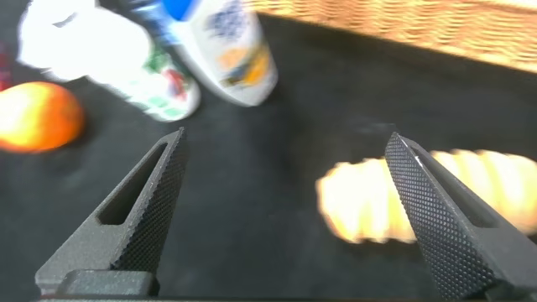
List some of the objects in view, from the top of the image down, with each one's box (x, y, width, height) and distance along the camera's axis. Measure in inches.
1. wicker basket: [247, 0, 290, 72]; 7.8 in
2. white bottle: [160, 0, 118, 107]; 7.4 in
3. white bottle: [19, 0, 181, 122]; 7.4 in
4. orange fruit: [0, 82, 84, 71]; 10.7 in
5. yellow ridged object: [316, 149, 221, 94]; 7.7 in

